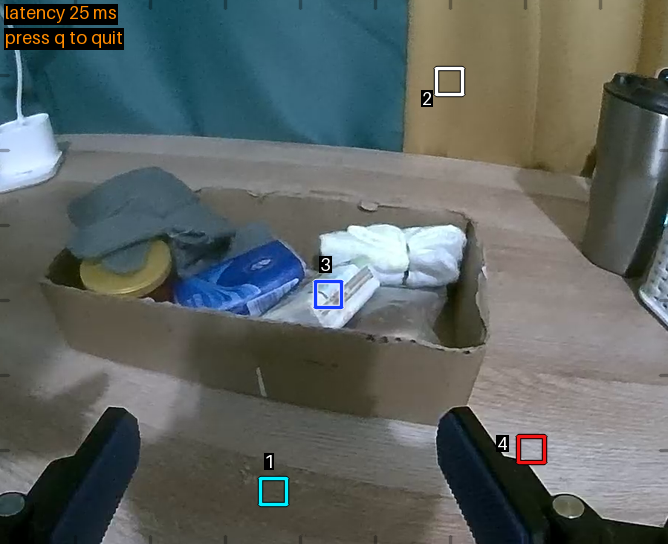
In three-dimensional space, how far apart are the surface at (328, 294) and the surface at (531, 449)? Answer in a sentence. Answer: I'd say 14.3 cm.
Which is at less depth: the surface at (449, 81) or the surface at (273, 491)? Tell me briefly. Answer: The surface at (273, 491), by the look of it.
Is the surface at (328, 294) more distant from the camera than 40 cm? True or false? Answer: False
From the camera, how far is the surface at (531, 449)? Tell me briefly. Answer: Approximately 22.5 cm.
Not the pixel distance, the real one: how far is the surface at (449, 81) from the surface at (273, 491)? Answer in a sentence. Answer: I'd say 46.5 cm.
